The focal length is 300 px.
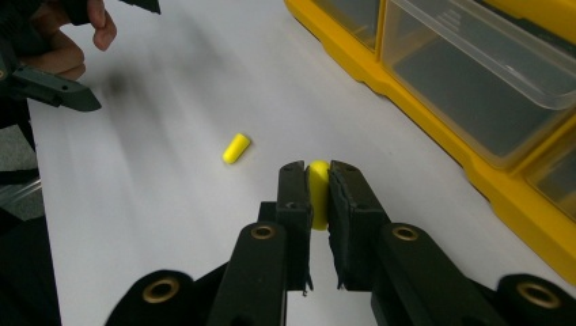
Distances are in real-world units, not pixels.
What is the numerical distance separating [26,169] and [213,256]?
1400mm

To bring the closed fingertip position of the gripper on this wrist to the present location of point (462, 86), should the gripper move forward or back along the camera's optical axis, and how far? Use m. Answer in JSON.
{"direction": "forward", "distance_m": 0.049}

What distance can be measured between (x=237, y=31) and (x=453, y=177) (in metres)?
0.252

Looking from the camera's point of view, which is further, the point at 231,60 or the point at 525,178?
the point at 231,60

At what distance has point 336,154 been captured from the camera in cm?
22.5

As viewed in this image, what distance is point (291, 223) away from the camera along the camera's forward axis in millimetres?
68

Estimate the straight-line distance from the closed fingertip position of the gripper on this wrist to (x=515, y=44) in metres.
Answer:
0.097

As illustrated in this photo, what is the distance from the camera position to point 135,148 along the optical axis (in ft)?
0.877

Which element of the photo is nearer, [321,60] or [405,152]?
[405,152]

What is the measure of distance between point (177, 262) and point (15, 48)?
0.198m

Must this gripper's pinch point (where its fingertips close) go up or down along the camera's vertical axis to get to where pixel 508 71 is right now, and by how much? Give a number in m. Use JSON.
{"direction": "up", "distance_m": 0.044}

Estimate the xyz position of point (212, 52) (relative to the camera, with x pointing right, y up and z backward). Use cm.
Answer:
(-7.8, 11.6, -30.8)

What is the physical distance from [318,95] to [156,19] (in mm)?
243

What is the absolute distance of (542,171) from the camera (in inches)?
5.98

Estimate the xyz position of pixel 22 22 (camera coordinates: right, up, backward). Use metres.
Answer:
(-0.189, 0.100, -0.210)

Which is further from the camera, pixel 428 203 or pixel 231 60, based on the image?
pixel 231 60

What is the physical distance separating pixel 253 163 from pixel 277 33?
14.9cm

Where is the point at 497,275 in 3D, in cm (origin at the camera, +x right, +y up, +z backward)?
(12.0, -6.4, -16.8)

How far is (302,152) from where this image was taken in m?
0.231

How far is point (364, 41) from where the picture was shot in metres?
0.231

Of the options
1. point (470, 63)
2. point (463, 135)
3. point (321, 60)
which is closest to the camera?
point (470, 63)

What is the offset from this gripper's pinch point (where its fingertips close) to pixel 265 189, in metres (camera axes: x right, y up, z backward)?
(-0.025, -0.014, -0.111)

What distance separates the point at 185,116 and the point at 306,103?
0.113m

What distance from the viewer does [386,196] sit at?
20.2 centimetres

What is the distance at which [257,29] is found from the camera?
31.0 cm

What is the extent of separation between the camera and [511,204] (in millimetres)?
165

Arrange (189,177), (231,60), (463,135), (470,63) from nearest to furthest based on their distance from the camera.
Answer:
(470,63), (463,135), (189,177), (231,60)
